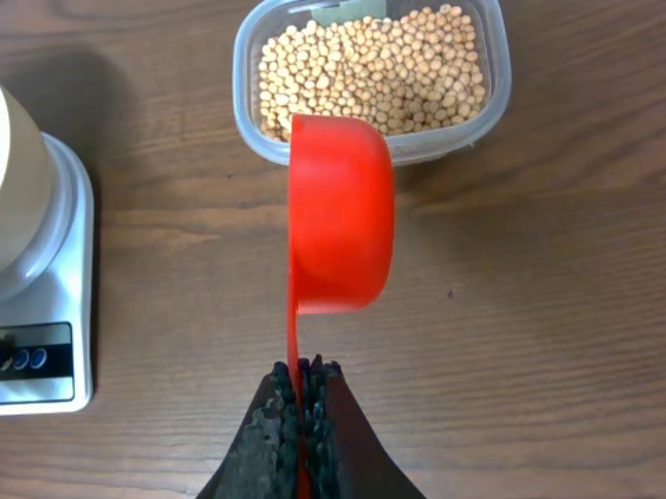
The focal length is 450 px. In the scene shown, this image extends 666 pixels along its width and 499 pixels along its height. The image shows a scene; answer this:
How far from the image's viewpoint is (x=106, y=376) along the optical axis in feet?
1.023

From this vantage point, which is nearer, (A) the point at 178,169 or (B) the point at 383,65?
(B) the point at 383,65

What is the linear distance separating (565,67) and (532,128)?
0.172 feet

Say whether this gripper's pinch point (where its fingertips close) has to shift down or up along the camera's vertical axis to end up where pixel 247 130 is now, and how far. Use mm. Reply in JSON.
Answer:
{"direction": "up", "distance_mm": 105}

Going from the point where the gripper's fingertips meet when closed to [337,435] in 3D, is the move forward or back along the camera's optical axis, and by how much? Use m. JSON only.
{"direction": "back", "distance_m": 0.025}

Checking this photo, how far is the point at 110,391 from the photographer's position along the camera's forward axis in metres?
0.309

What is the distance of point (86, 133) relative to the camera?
14.07 inches

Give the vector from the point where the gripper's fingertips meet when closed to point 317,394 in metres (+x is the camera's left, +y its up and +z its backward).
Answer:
(-0.006, 0.008, 0.011)

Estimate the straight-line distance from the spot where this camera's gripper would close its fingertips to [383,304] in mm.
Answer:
215

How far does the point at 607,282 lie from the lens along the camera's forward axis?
0.296m

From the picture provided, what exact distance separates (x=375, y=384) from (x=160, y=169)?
0.227 meters

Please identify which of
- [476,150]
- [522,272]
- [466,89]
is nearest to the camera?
[466,89]

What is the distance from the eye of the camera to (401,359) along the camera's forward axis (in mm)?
297

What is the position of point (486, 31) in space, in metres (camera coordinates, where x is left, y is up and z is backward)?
(-0.089, 0.128, -0.271)

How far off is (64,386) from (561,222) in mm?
354

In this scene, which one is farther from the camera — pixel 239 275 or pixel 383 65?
pixel 239 275

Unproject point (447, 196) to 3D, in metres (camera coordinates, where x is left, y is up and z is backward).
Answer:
(-0.078, 0.037, -0.318)

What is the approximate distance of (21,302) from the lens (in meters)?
0.306

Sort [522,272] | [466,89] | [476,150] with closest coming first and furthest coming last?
[466,89], [522,272], [476,150]

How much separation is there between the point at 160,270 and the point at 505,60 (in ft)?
0.866

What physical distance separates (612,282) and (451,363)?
111 mm

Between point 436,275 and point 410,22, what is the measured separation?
0.164 m

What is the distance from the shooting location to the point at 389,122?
0.276 metres

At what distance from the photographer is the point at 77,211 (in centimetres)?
31.6

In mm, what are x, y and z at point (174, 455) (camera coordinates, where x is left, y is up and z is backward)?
(108, -140, -296)

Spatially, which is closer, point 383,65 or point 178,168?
point 383,65

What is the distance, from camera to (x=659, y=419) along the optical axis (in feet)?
0.908
